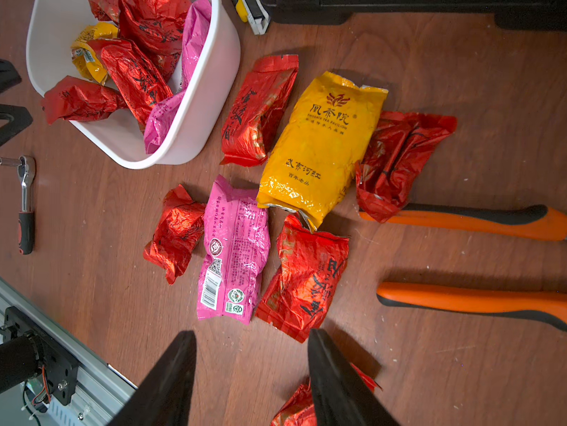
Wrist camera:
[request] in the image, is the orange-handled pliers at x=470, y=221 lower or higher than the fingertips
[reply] Higher
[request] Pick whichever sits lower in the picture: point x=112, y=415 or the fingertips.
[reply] Point x=112, y=415
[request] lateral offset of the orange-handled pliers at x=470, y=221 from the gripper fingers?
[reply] Right 13.5 cm
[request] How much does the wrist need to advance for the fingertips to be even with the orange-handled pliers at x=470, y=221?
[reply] About 7.0 cm
